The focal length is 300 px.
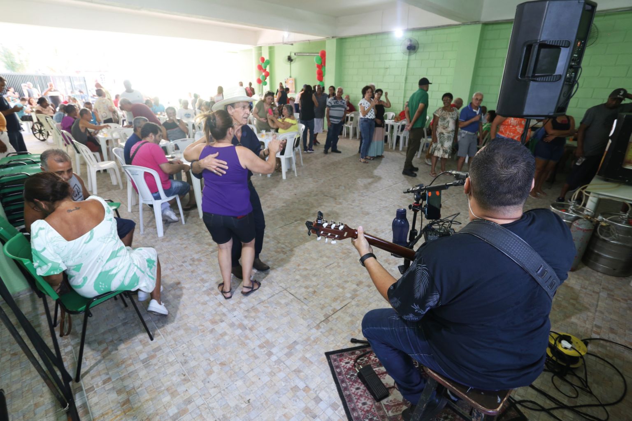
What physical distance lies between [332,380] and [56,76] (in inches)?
700

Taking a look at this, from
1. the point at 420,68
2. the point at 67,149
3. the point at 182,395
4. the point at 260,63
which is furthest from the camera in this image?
the point at 260,63

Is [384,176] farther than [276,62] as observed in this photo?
No

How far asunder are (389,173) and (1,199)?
4.98 metres

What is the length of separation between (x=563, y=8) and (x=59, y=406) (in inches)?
156

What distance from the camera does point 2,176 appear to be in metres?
2.47

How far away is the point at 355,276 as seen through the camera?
8.81 feet

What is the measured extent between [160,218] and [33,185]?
1.75m

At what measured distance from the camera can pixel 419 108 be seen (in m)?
4.90

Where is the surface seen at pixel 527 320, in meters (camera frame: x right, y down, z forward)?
(0.68, 0.36, 0.98)

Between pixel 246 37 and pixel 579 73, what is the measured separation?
11.6 m

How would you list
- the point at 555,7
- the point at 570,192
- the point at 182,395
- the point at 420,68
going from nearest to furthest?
the point at 182,395 → the point at 555,7 → the point at 570,192 → the point at 420,68

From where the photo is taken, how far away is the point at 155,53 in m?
13.4

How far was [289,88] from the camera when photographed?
37.7ft

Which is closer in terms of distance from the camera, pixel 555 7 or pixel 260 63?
pixel 555 7

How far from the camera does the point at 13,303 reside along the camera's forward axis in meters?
1.23

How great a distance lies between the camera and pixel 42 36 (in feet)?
33.7

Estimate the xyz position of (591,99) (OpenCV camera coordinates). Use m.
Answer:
(5.04, -2.03, 5.55)

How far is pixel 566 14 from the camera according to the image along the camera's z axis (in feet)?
6.97

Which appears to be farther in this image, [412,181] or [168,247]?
[412,181]

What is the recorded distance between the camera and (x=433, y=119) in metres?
5.27

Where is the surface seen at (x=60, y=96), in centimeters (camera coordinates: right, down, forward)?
(-862, -385, 1023)

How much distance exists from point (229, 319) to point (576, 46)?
3.21 metres
